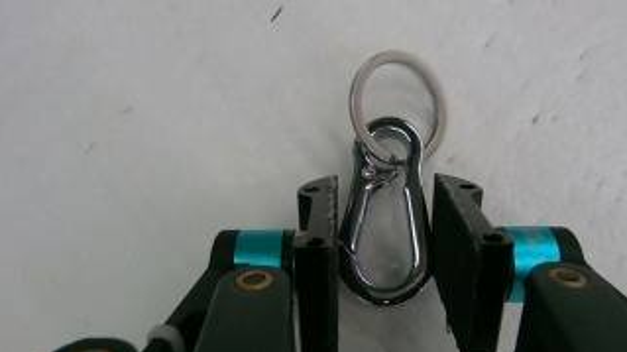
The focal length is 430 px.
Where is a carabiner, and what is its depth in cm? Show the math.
Location: (374, 176)
Endpoints: (384, 118), (384, 303)
Size in the image = 303 - 118 = 185 px
Actual size ≈ 4.6 cm
Depth = focal length · actual size / size in the image = 430 · 4.6 / 185 = 10.7 cm
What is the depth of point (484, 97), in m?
0.124
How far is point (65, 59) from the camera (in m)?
0.130
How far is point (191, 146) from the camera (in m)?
0.121
